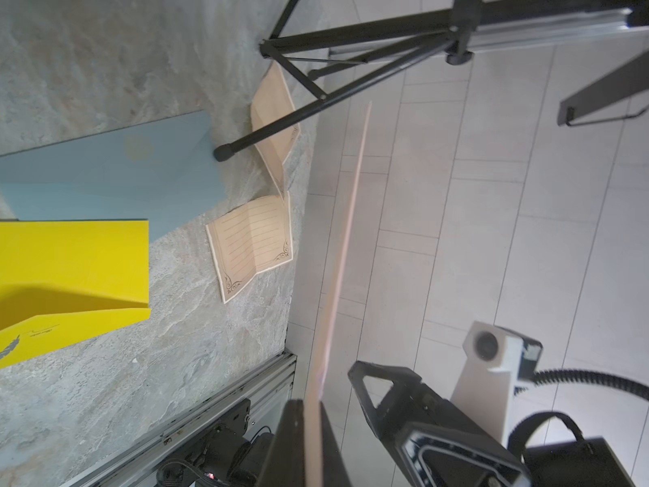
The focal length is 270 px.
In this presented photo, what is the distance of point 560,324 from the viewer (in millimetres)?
535

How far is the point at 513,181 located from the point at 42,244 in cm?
70.8

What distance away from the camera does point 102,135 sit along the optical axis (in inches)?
9.42

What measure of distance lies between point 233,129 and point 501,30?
0.34 metres

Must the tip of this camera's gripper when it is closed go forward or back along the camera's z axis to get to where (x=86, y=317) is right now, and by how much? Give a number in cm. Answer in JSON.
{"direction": "forward", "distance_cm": 14.1}

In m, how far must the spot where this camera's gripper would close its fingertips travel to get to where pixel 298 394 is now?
0.71

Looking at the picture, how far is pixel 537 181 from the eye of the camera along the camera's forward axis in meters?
0.55

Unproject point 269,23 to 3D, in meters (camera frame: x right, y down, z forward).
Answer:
(-0.086, -0.317, 0.429)

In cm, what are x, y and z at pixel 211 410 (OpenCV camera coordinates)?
(-19.0, 26.1, 43.2)

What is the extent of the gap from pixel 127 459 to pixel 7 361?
198mm

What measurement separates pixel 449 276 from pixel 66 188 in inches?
24.78

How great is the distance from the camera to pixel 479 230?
0.58m

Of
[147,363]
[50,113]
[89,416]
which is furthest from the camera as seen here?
[147,363]

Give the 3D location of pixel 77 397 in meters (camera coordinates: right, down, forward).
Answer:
(-0.247, 0.144, 0.247)

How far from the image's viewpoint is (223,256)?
1.333ft

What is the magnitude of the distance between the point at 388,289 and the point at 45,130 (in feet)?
1.98

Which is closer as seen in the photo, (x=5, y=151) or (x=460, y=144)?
(x=5, y=151)

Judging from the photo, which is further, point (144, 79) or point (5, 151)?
point (144, 79)

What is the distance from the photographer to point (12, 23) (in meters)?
0.18

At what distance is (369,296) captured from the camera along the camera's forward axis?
26.01 inches

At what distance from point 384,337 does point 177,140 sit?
1.836ft

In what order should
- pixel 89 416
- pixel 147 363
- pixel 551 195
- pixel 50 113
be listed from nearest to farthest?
pixel 50 113 → pixel 89 416 → pixel 147 363 → pixel 551 195

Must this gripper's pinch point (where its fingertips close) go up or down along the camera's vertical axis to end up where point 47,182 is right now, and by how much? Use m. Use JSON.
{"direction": "up", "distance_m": 0.102}

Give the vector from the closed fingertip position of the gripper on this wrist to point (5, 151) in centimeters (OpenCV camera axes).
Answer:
(-22.6, -11.8, 9.2)

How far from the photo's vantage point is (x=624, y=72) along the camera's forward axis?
29.9cm

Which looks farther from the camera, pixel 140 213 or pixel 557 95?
pixel 557 95

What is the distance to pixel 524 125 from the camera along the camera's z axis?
0.56m
